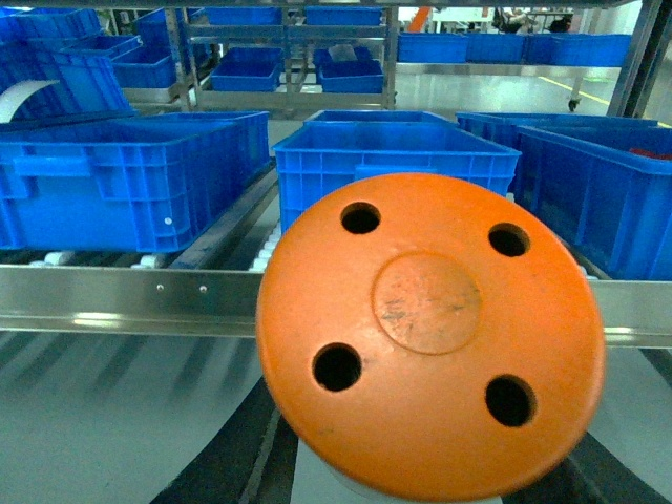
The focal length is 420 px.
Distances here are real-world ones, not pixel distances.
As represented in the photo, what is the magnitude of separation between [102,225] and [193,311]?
200 millimetres

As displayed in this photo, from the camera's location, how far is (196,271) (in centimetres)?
54.2

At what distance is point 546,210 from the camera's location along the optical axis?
796 mm

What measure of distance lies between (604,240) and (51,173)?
77.1 cm

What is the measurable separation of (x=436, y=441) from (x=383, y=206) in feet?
0.145

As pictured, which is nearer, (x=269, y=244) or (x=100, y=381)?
(x=269, y=244)

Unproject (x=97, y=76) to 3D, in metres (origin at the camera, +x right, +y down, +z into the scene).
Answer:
(-0.716, -0.543, 1.222)

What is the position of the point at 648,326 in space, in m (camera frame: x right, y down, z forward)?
(0.417, 0.088, 0.572)

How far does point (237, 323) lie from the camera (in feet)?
1.888

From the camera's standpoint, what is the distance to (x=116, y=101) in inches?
50.14

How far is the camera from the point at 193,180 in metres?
0.674

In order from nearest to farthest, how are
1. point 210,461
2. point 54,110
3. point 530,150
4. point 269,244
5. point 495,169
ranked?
point 210,461 < point 495,169 < point 269,244 < point 530,150 < point 54,110

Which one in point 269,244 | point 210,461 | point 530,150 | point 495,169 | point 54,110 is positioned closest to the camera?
point 210,461

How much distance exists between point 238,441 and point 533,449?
0.050 metres

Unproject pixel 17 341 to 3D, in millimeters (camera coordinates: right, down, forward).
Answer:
(-800, 197, 1033)

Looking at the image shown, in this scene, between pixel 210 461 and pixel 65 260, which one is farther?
pixel 65 260

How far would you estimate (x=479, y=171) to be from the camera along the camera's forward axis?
0.551 m

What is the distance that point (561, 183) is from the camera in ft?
2.375

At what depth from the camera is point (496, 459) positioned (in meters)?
0.068

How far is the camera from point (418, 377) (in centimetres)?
7.5

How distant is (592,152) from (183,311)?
0.622 meters

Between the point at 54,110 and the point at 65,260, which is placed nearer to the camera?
the point at 65,260

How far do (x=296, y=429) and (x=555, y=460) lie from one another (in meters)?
0.042
